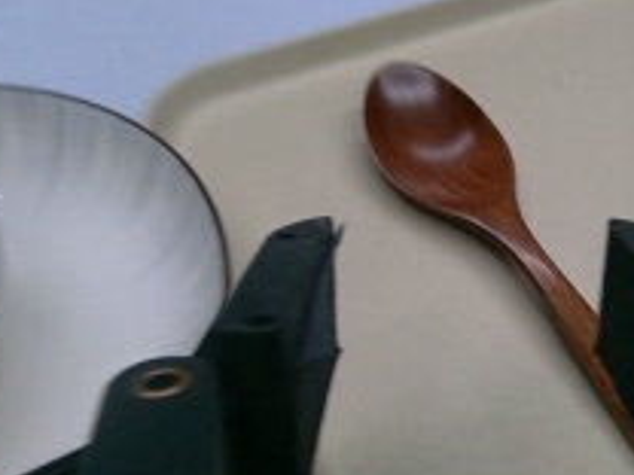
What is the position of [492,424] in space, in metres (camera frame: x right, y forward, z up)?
(0.053, 0.194, -0.057)

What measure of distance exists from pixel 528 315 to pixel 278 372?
0.15m

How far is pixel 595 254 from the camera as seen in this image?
0.23 meters

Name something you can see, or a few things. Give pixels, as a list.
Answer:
- spoon (446, 147)

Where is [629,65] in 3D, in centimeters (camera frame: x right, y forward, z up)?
(13.5, 27.1, 7.5)

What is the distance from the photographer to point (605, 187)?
239 mm

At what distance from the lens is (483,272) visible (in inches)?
8.59

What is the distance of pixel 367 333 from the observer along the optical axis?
0.699ft

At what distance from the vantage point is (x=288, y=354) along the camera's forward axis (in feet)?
0.25

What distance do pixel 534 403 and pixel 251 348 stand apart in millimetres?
146

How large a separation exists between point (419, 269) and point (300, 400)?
147 mm

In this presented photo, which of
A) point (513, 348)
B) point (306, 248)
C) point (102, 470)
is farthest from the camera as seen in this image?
point (513, 348)

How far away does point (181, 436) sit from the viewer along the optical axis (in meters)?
0.06

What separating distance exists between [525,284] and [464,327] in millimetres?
25

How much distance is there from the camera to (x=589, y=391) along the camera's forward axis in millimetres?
194

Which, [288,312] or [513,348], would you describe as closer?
[288,312]

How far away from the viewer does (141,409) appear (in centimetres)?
6.7
